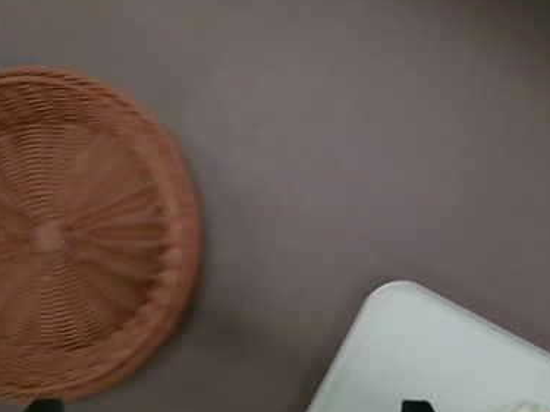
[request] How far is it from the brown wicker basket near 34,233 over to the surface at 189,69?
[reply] approximately 21.4 cm
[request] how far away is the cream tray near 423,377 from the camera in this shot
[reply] approximately 53.3 cm
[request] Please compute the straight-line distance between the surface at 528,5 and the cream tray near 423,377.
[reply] approximately 36.7 cm
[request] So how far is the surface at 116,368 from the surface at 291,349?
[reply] approximately 16.1 cm
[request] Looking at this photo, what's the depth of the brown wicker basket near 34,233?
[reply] approximately 53.5 cm
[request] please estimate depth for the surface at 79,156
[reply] approximately 53.5 cm
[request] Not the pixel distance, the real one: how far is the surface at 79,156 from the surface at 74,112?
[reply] approximately 4.1 cm
